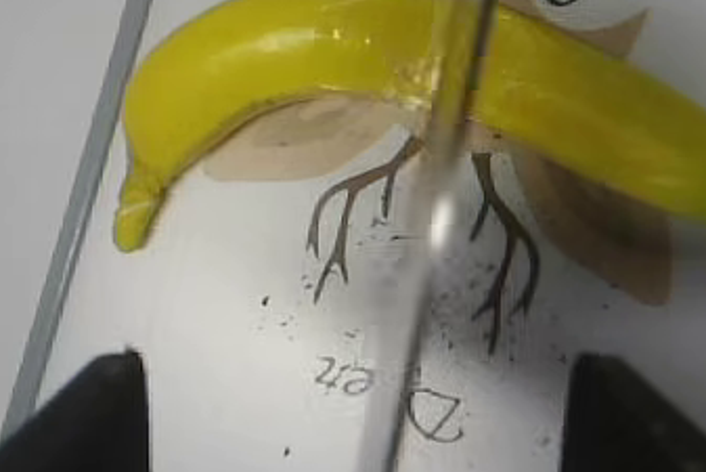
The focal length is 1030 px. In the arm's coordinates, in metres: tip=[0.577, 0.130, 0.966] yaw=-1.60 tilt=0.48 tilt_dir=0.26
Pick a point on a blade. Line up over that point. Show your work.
Blade: pixel (434, 212)
Where the gripper would land: (439, 331)
Offset right in the picture ≈ -0.001 m
Offset up in the picture ≈ 0.035 m
Picture right, in the arm's axes = (cos(yaw), sin(yaw)) = (cos(-1.60), sin(-1.60)) = (-0.029, -1.000)
Picture up, in the arm's axes = (-sin(yaw), cos(yaw)) = (1.000, -0.029)
Move = offset right * picture right + offset up * picture up = -0.001 * (-0.029, -1.000) + 0.035 * (1.000, -0.029) = (0.035, 0.000) m
Goal = tip + move = (0.577, 0.130) + (0.035, 0.000) = (0.612, 0.130) m
Distance to move = sqrt(0.035^2 + 0.000^2) = 0.035 m
Already lined up (within 0.02 m)? 0.035 >= 0.02, so no
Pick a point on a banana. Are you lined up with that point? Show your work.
Banana: pixel (288, 53)
Where the gripper would land: (439, 331)
Offset right in the picture ≈ -0.038 m
Offset up in the picture ≈ 0.077 m
Picture right, in the arm's axes = (cos(yaw), sin(yaw)) = (cos(-1.60), sin(-1.60)) = (-0.029, -1.000)
Picture up, in the arm's axes = (-sin(yaw), cos(yaw)) = (1.000, -0.029)
Move = offset right * picture right + offset up * picture up = -0.038 * (-0.029, -1.000) + 0.077 * (1.000, -0.029) = (0.078, 0.036) m
Goal = tip + move = (0.577, 0.130) + (0.078, 0.036) = (0.655, 0.166) m
Distance to move = sqrt(0.078^2 + 0.036^2) = 0.086 m
Lined up (within 0.02 m)? 0.086 >= 0.02, so no
